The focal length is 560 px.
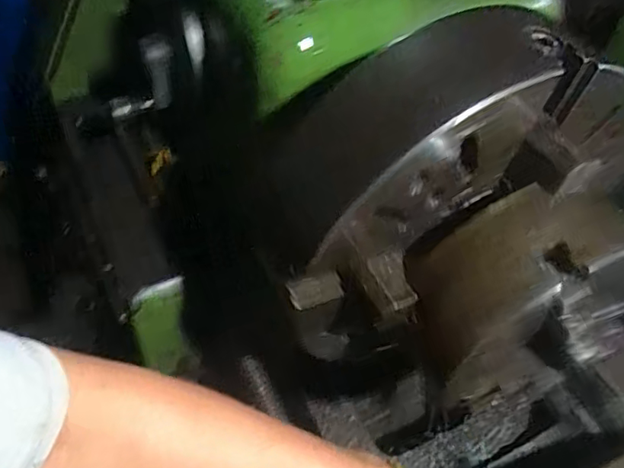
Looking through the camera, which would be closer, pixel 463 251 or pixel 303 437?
pixel 303 437

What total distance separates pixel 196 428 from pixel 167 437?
2.0cm

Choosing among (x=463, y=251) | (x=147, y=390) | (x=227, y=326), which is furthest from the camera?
(x=227, y=326)

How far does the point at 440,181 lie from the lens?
45.1 centimetres

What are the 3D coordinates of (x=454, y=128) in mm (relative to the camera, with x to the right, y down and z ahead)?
(99, -74, 396)

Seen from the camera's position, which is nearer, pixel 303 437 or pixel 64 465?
pixel 64 465

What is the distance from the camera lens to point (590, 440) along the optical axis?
2.217 ft

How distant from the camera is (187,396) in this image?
0.36m

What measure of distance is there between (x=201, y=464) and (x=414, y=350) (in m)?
0.37

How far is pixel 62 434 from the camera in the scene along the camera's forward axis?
31.0cm

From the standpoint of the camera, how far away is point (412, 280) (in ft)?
1.57

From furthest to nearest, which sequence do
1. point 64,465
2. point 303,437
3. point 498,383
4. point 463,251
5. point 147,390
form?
point 498,383 > point 463,251 > point 303,437 > point 147,390 > point 64,465

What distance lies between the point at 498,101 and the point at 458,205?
126 mm

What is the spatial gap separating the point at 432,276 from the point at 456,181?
8.0cm

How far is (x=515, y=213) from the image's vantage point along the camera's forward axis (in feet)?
1.46

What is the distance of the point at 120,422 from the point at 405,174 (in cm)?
25.7

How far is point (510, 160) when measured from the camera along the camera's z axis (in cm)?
48.1

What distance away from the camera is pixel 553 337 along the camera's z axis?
45.8 centimetres

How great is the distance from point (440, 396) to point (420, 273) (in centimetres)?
12.2

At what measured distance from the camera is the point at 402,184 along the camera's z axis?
1.388 ft

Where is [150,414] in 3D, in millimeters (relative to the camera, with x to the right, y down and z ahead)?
(-99, 111, 339)

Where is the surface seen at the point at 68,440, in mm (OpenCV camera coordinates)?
(-139, 118, 312)

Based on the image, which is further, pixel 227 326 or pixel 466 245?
pixel 227 326
